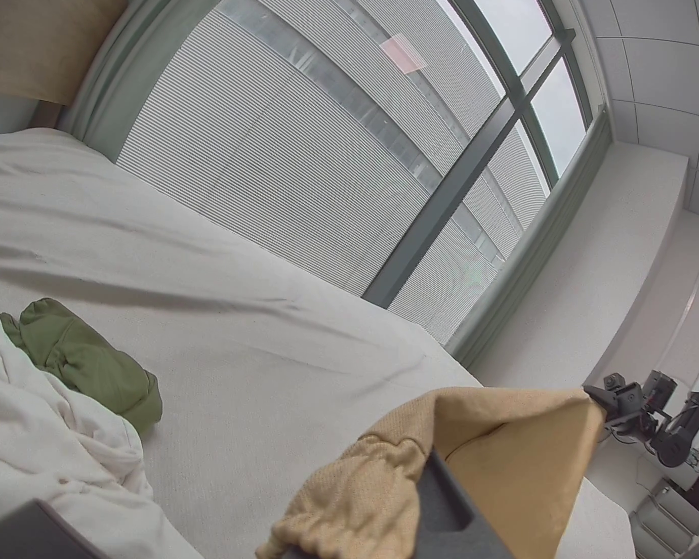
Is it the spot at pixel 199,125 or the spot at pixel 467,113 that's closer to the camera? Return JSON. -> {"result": "spot at pixel 199,125"}
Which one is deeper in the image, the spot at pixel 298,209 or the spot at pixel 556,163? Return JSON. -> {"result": "spot at pixel 556,163"}
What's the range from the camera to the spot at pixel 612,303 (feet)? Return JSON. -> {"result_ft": 4}
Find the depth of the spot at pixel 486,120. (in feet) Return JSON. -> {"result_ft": 4}
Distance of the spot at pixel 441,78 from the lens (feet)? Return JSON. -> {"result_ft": 4}
